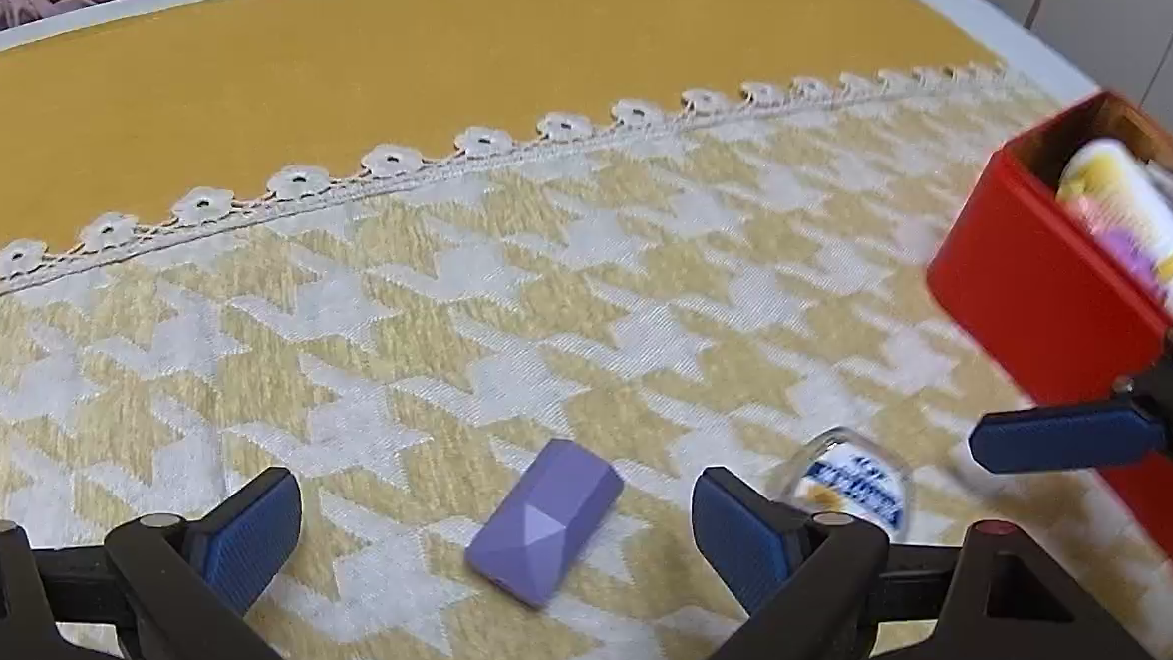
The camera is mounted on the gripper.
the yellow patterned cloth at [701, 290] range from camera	24 centimeters
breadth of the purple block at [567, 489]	2 centimeters
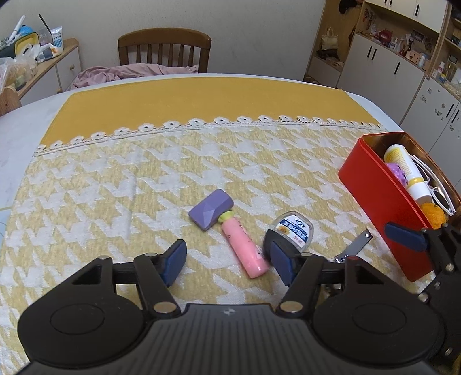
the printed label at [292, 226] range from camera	18 centimeters
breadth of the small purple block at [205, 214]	2 centimeters
